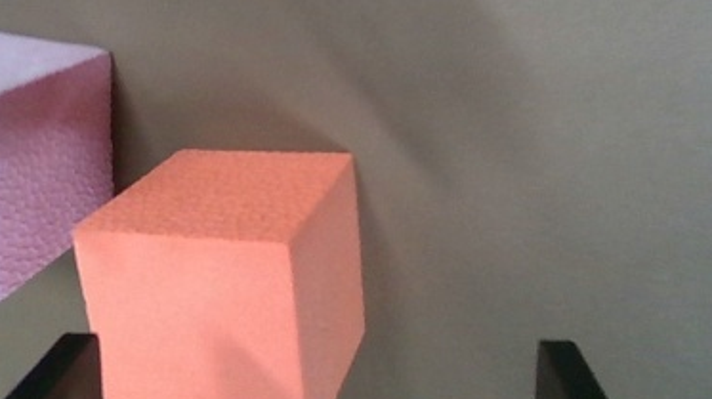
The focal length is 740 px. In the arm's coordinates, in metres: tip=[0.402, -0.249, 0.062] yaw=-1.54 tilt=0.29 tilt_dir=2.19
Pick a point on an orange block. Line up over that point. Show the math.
Orange block: at (230, 300)
Where the gripper would land: (387, 242)
Error right in the picture ≈ -0.026 m
Error up in the picture ≈ 0.010 m (measured parallel to the ground, though from here the point appears below the landing spot)
Picture right, in the arm's axes = (cos(yaw), sin(yaw)) = (cos(-1.54), sin(-1.54)) = (0.031, -1.000)
Picture up, in the arm's axes = (-sin(yaw), cos(yaw)) = (1.000, 0.031)
Move = error right · picture right + error up · picture up = -0.026 · (0.031, -1.000) + 0.010 · (1.000, 0.031) = (0.009, 0.026) m
Goal = tip + move = (0.402, -0.249) + (0.009, 0.026) = (0.411, -0.223) m
Length of the move = √(0.009² + 0.026²) = 0.028 m
Already lined up (within 0.02 m)? 0.028 ≥ 0.02, so no
